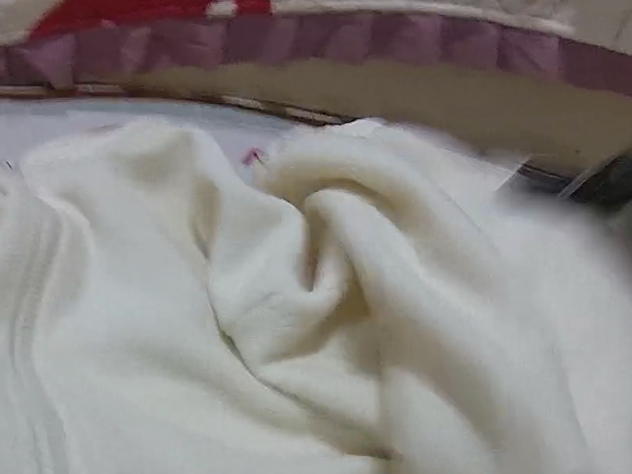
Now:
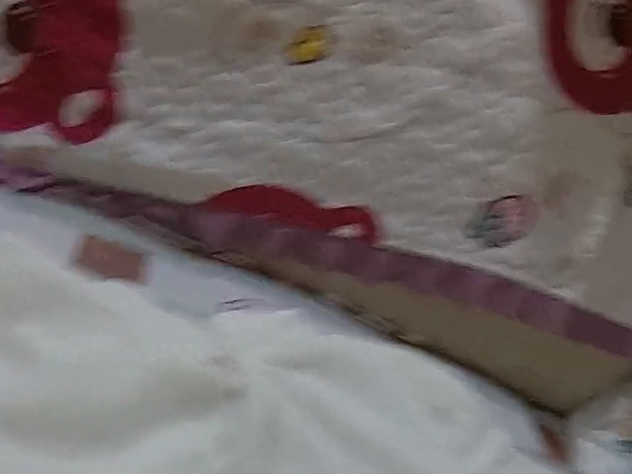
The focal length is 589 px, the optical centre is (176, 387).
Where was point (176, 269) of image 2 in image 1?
[9, 124]
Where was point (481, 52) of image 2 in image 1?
out of view
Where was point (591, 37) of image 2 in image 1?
out of view
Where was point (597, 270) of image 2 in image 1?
out of view
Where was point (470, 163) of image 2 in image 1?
out of view
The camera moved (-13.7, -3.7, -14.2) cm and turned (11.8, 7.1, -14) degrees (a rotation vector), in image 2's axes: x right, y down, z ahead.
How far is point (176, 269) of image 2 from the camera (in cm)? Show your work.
Same point in image 1: (9, 124)
Lens distortion: too large to triangulate
Depth by eye: about 57.1 cm
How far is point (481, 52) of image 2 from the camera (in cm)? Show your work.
Same point in image 1: out of view, so can't triangulate
Depth by eye: about 44.7 cm
